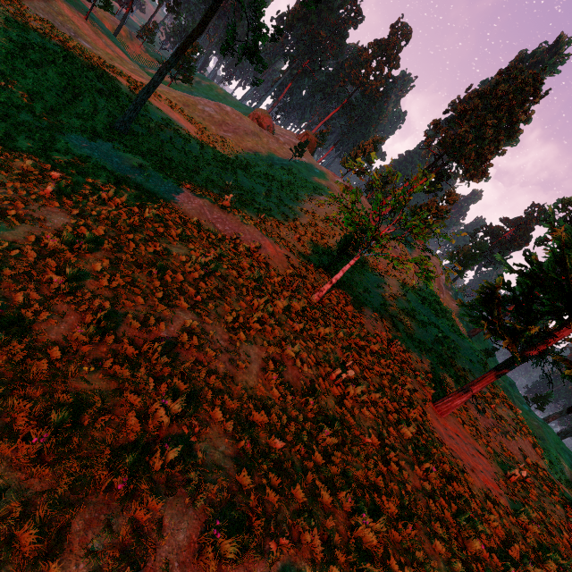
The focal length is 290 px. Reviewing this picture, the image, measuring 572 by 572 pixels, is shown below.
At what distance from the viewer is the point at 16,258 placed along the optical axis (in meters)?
6.13

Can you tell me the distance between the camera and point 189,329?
23.5ft

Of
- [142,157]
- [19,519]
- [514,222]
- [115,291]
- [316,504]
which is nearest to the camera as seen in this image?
[19,519]

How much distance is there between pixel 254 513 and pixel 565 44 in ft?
357

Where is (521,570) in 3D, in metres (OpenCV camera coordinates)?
(5.95, 7.19, 7.22)

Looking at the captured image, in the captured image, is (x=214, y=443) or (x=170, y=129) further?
(x=170, y=129)

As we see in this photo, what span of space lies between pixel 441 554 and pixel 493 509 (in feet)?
13.5

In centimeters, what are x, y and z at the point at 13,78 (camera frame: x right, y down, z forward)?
(-1485, -1134, 1560)

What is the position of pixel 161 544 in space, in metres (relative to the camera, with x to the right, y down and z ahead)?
(-1.71, 3.56, 3.93)

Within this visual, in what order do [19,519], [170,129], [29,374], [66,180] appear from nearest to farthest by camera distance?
[19,519] < [29,374] < [66,180] < [170,129]

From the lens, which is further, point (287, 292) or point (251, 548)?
point (287, 292)

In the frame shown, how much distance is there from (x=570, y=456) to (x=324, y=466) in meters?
41.2

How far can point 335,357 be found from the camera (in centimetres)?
1005

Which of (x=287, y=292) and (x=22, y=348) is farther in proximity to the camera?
(x=287, y=292)

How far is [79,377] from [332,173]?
5042 centimetres

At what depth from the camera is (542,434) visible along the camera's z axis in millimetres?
29359

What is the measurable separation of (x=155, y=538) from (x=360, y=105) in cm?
8391

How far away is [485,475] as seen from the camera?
34.4ft

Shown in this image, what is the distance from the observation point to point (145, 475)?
4.44 metres

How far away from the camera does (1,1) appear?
18.5 meters

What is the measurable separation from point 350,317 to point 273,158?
98.5 ft

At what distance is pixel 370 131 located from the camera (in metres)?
75.2

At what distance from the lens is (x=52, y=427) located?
4207 mm
